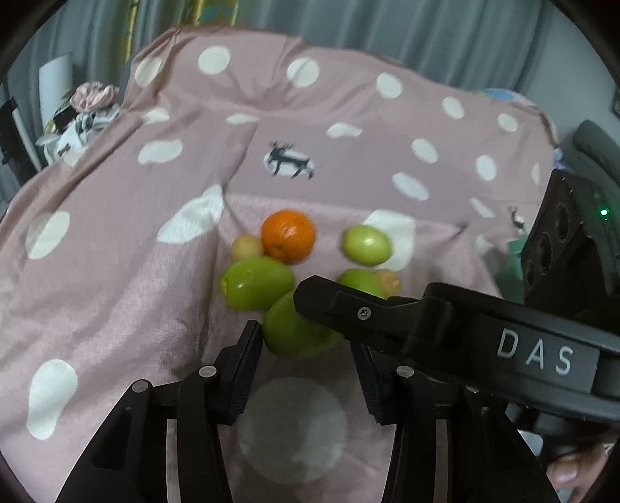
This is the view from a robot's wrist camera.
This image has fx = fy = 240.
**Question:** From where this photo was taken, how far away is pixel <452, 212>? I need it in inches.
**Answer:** Approx. 13.3 inches.

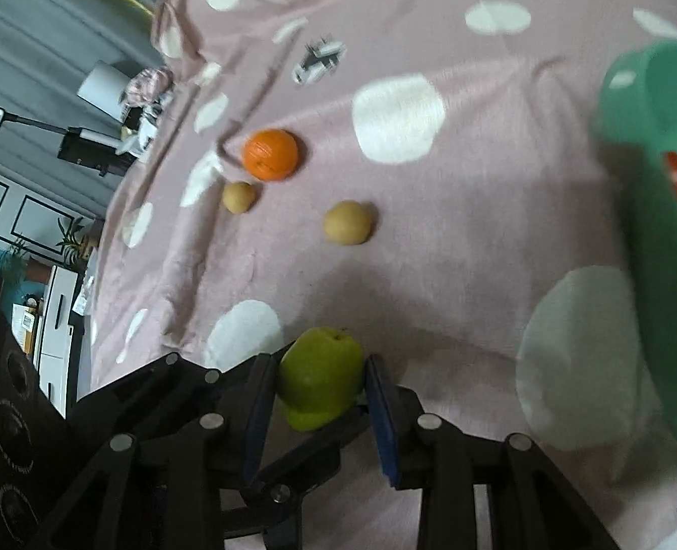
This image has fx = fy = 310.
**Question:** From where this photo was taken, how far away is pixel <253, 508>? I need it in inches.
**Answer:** Approx. 3.2 inches.

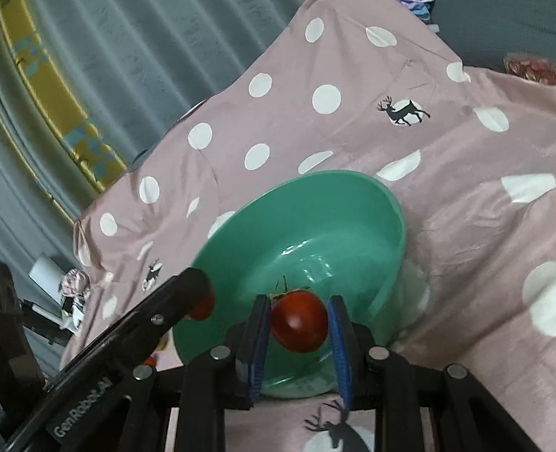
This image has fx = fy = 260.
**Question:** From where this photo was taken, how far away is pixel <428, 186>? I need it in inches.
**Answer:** Approx. 10.0 inches.

